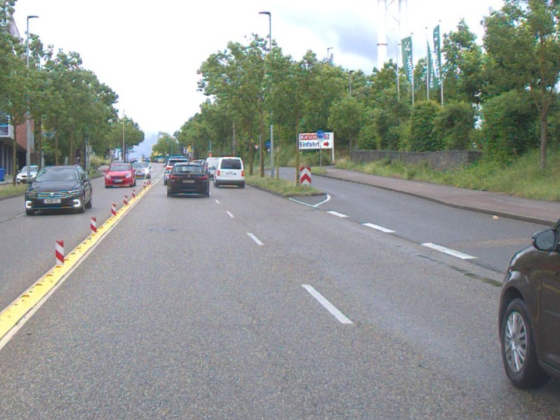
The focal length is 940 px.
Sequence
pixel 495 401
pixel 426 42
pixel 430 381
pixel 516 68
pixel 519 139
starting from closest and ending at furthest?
pixel 495 401, pixel 430 381, pixel 516 68, pixel 519 139, pixel 426 42

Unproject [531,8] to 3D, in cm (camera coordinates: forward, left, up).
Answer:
(3573, -929, 716)

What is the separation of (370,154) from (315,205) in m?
40.9

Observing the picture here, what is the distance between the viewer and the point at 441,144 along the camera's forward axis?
59.4 meters

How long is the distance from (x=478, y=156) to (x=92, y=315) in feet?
131

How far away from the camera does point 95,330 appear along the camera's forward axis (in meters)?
8.69

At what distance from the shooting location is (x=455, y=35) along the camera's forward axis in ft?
189

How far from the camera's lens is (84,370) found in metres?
6.96

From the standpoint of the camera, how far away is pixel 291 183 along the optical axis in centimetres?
4537

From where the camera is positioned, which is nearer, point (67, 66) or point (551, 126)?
point (551, 126)

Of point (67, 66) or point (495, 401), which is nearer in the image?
point (495, 401)

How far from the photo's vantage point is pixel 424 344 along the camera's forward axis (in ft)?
27.9

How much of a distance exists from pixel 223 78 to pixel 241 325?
54.4 m

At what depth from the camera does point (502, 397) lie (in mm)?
6606

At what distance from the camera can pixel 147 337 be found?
843 centimetres

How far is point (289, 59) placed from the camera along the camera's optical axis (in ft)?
180

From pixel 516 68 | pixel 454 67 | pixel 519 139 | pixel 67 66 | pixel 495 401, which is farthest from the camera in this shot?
pixel 67 66

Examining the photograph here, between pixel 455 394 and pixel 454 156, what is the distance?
4399 cm

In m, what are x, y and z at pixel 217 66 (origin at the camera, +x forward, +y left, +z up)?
(63.76, 4.25, 9.35)

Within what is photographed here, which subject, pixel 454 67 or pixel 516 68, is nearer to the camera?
pixel 516 68

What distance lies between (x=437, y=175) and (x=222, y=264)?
36470 mm

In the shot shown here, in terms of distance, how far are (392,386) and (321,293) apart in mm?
4723

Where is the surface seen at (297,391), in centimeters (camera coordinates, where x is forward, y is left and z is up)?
(660, -12, -119)
